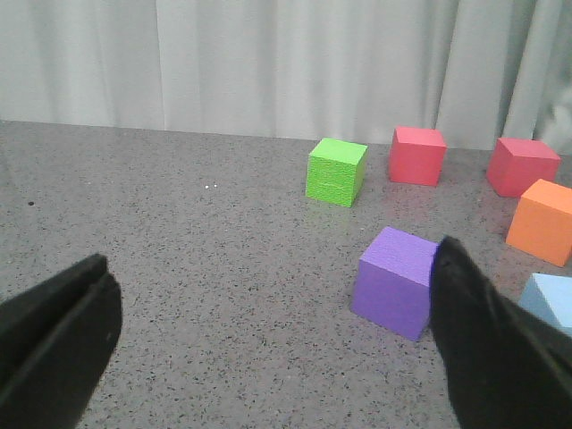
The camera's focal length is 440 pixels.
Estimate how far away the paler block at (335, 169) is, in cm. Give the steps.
True size ≈ 8.1 cm
Edges: (329, 202), (341, 140)
Apparent size = √((341 − 329)² + (202 − 140)²) = 63 px
Depth = focal length × true size / apparent size = 440 × 8.1 / 63 = 56.6 cm
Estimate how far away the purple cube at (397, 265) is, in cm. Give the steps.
True size ≈ 8.3 cm
Edges: (387, 327), (404, 232)
Apparent size = √((404 − 387)² + (327 − 232)²) = 97 px
Depth = focal length × true size / apparent size = 440 × 8.3 / 97 = 37.6 cm
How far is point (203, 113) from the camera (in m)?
0.714
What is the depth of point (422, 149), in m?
0.578
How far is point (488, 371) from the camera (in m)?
0.082
